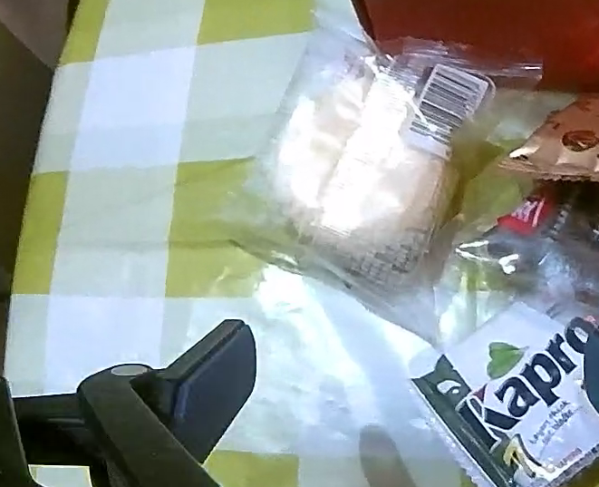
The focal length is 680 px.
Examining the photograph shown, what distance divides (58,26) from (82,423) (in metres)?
0.44

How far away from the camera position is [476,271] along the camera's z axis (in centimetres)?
23.3

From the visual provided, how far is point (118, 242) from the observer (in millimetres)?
279

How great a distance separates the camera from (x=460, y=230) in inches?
9.30

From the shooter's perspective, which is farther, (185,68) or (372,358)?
(185,68)

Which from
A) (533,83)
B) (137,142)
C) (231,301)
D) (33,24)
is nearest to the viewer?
(533,83)

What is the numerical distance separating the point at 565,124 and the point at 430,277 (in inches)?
2.82

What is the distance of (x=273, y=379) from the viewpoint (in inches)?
9.63

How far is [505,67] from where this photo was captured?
22.4 cm

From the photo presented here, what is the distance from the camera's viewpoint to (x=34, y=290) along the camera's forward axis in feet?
0.93

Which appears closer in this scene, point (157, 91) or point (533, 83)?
point (533, 83)

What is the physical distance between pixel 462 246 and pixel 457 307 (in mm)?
22

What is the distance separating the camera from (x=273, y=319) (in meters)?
0.25

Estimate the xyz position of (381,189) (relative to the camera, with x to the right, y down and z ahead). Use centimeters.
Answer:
(2.5, -1.7, 20.7)

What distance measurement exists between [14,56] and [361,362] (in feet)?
0.79

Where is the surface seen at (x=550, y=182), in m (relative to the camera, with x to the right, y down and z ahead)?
(0.078, -0.019, 0.202)

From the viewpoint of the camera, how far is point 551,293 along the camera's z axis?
207 mm

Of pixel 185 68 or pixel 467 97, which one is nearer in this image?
pixel 467 97

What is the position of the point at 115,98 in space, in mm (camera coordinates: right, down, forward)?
(-87, -65, 302)

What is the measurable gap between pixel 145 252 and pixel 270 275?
56 mm

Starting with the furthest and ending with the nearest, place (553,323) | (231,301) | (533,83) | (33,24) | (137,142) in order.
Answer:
(33,24)
(137,142)
(231,301)
(533,83)
(553,323)

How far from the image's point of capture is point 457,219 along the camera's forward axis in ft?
0.78

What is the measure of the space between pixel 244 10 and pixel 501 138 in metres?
0.13
